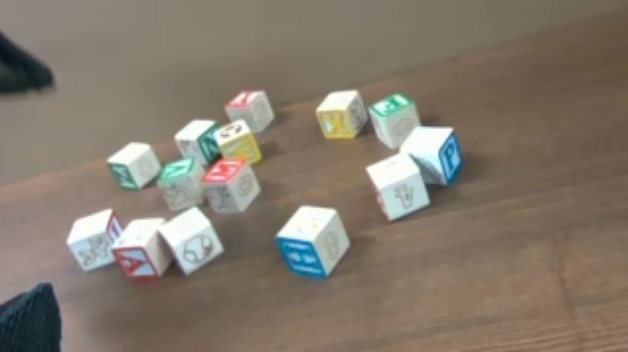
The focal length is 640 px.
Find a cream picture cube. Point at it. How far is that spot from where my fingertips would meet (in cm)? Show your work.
Where the fingertips would meet: pixel (367, 326), depth ≈ 9.5 cm
Cream picture cube: pixel (395, 173), depth ≈ 42.4 cm
Forward = object depth − fingertip depth = 42.4 − 9.5 = 32.9 cm
Right of the fingertips ≈ 1.8 cm
Down from the fingertips ≈ 1.9 cm
Straight-line distance = √(forward² + right² + down²) = √(32.9² + 1.8² + 1.9²) = 33.0 cm
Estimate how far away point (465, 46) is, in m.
0.63
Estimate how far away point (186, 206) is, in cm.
52.0
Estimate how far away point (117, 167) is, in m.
0.57
